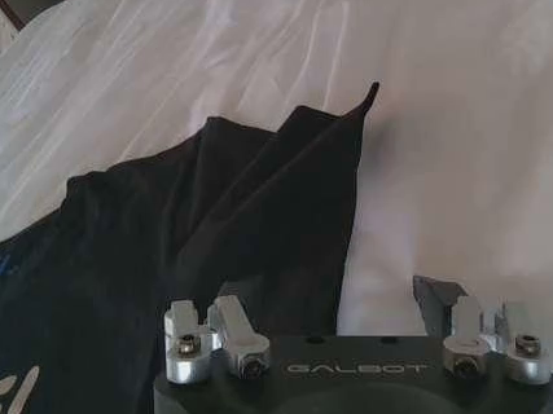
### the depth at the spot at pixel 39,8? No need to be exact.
115 inches

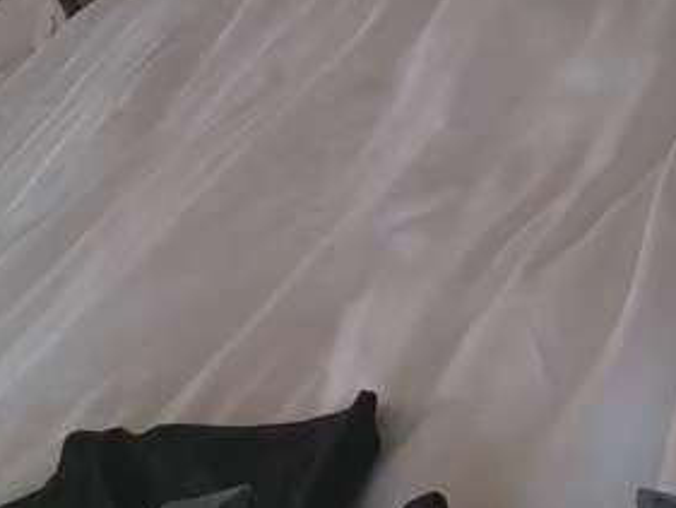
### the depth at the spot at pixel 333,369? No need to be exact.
16 inches

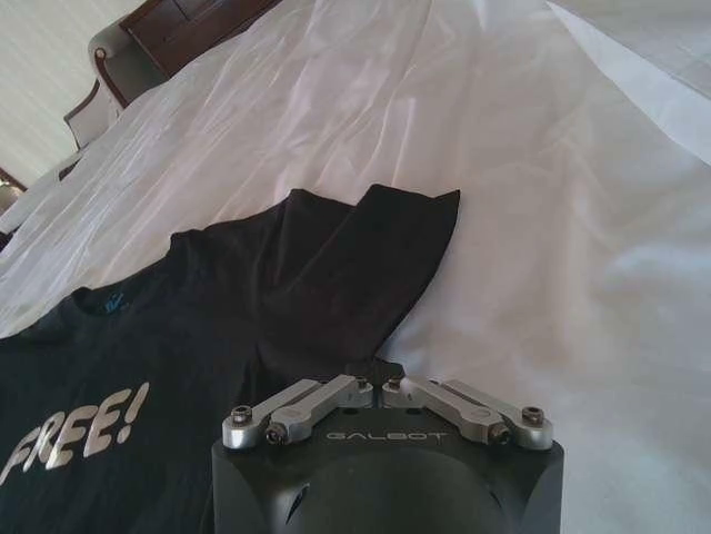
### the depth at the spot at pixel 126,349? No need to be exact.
17 inches

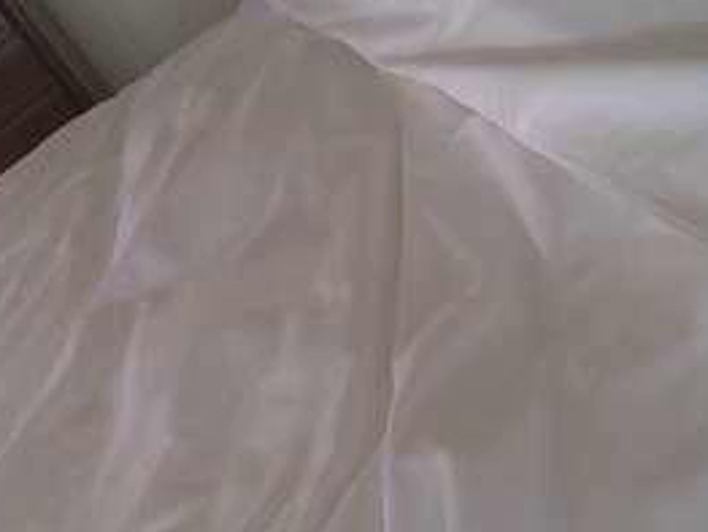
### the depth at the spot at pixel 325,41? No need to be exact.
43 inches

